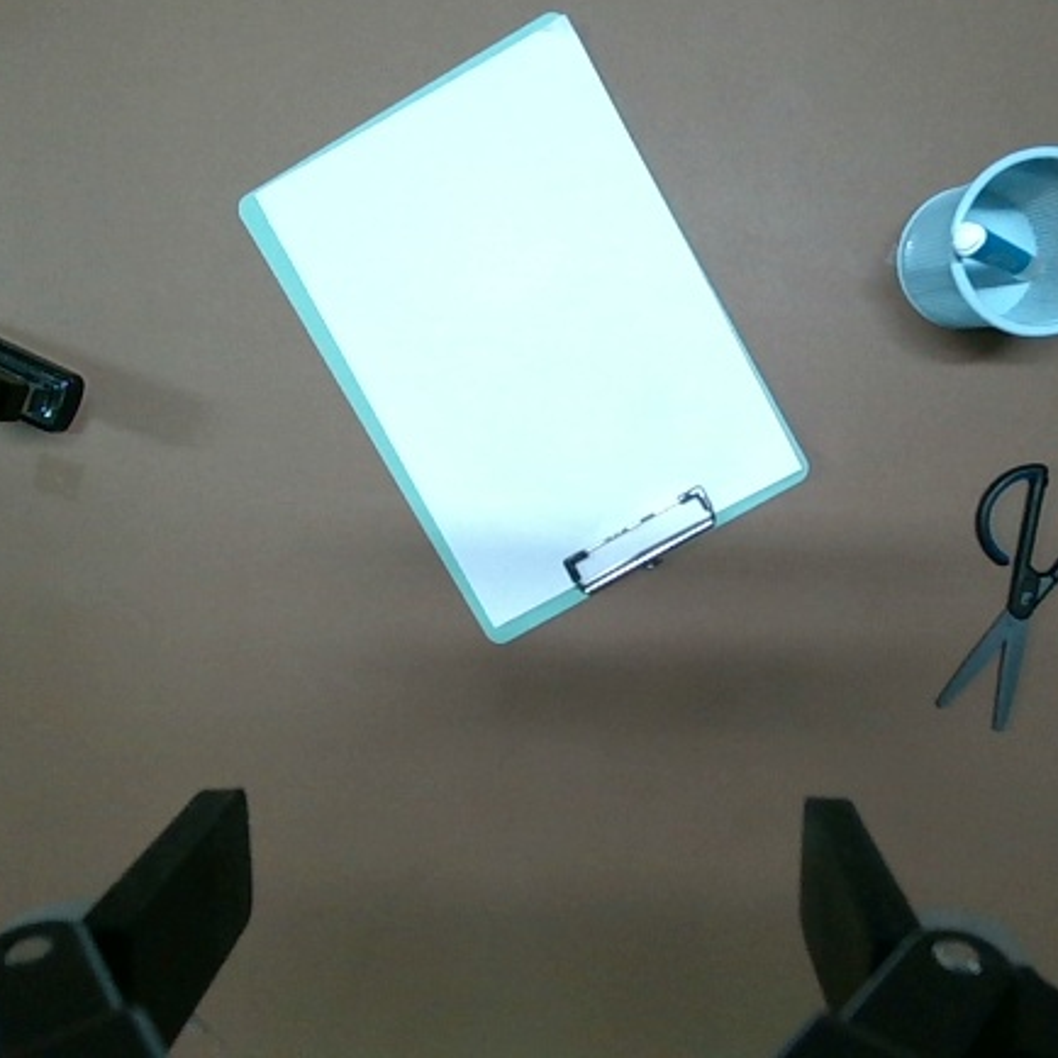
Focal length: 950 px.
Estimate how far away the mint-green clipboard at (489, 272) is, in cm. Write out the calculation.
Physical size ~ 30.5 cm
Edges: (397, 105), (649, 559)
Apparent size = sqrt((649 - 397)**2 + (559 - 105)**2) = 519 px
Distance from the camera = focal length * physical size / apparent size = 950 * 30.5 / 519 = 55.8 cm
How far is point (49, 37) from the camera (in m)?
0.550
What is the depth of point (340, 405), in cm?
56.9
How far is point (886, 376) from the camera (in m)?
0.556
